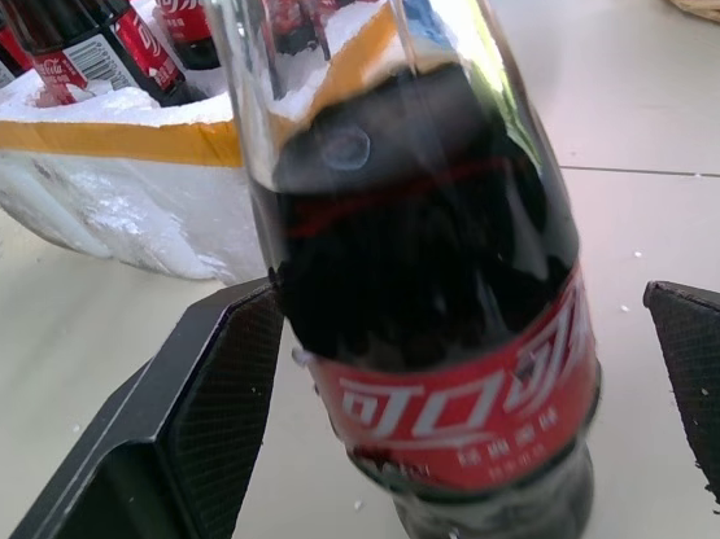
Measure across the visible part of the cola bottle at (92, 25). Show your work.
True span ≈ 4.6 cm
Opposite edges: (36, 68), (126, 1)
Span in the image = √((126 − 36)² + (68 − 1)²) = 112 px
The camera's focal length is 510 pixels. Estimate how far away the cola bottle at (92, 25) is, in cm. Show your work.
Depth = focal length × true span / span in the image = 510 × 4.6 / 112 = 20.9 cm
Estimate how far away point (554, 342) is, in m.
0.080
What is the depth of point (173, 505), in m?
0.060
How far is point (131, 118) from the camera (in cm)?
17.4
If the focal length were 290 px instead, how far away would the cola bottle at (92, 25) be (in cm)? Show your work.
Depth = focal length × true span / span in the image = 290 × 4.6 / 112 = 11.9 cm
